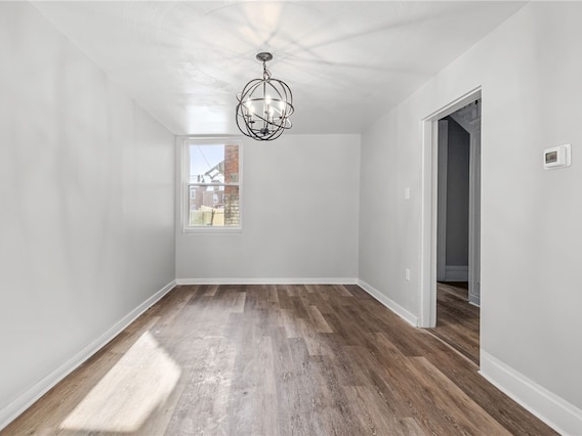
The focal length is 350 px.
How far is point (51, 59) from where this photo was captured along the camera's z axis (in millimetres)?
2176

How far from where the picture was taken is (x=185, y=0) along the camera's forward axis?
6.47 ft

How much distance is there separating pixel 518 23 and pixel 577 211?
1.18 m

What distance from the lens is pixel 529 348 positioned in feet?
6.72

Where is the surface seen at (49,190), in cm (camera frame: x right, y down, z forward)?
(-151, -17, 215)

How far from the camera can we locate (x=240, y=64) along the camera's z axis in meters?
2.83

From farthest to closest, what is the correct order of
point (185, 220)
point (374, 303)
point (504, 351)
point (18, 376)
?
point (185, 220)
point (374, 303)
point (504, 351)
point (18, 376)

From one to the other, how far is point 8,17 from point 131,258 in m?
2.32

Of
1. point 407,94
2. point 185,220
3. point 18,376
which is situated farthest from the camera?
point 185,220

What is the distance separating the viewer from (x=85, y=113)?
260 centimetres

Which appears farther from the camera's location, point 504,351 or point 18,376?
point 504,351

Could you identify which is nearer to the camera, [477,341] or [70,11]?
[70,11]

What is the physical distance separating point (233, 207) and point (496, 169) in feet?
12.9

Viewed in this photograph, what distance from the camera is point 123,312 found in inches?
132

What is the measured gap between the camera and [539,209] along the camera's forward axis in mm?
1996

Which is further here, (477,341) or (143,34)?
(477,341)

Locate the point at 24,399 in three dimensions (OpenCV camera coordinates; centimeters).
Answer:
(-147, 100, 189)

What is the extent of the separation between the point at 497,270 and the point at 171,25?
261cm

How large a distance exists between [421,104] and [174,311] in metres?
3.34

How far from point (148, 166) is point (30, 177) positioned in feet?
7.07

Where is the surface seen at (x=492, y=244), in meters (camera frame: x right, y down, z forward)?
(1.33, 0.17, 2.39)

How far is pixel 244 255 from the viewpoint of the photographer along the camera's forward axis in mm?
5525

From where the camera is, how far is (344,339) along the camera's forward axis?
3.08 m
